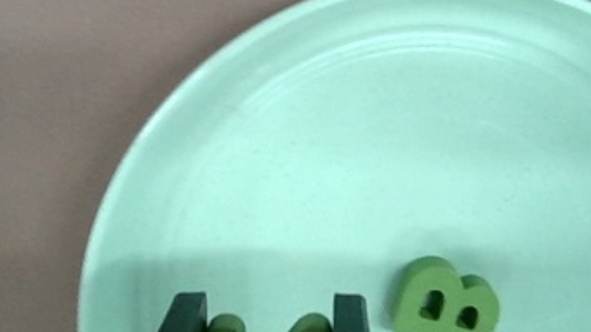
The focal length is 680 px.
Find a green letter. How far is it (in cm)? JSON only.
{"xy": [449, 312], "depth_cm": 20.3}
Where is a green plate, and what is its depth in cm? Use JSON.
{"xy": [487, 122], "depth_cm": 20.3}
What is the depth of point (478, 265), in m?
0.21
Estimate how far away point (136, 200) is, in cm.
18.4
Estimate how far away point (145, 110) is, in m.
0.20
